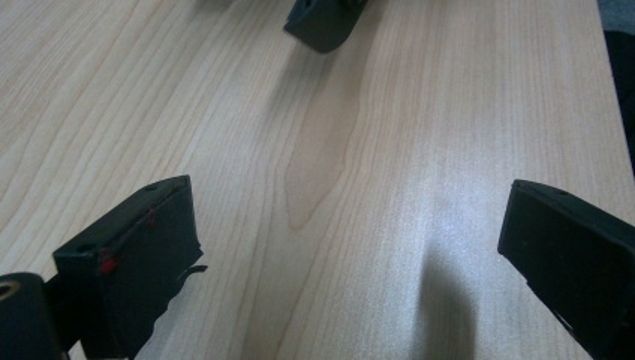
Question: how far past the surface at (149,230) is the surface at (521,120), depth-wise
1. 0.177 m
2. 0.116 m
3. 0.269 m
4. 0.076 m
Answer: 4. 0.076 m

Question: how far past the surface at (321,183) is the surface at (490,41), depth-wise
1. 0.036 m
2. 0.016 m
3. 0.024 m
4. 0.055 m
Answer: 1. 0.036 m

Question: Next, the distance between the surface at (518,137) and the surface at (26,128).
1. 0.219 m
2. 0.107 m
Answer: 1. 0.219 m

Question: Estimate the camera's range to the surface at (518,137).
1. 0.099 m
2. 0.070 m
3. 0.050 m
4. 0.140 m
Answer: 4. 0.140 m

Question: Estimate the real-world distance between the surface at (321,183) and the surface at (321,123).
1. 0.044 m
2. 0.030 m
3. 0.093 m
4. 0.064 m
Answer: 2. 0.030 m

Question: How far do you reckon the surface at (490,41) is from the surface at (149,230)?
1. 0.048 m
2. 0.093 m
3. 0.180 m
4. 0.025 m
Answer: 3. 0.180 m

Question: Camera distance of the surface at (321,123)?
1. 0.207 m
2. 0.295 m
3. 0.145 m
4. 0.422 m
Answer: 3. 0.145 m

